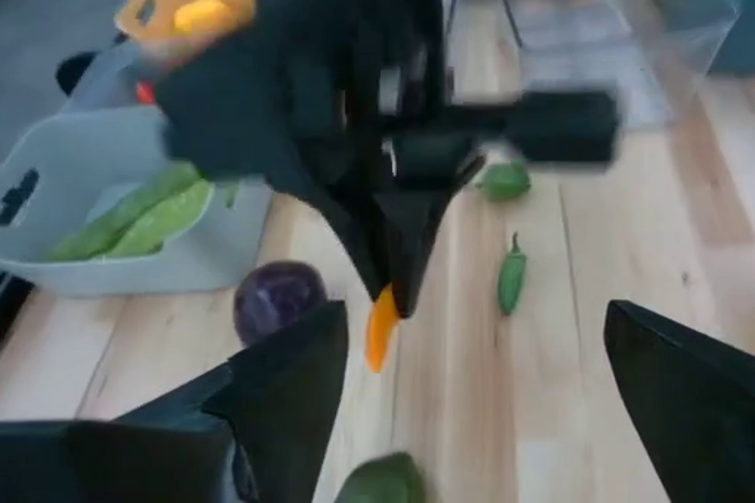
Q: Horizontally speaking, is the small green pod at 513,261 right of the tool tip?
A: Yes
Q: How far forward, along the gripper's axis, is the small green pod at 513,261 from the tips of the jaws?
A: About 0.220 m
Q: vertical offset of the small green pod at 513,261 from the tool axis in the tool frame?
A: Down 0.074 m
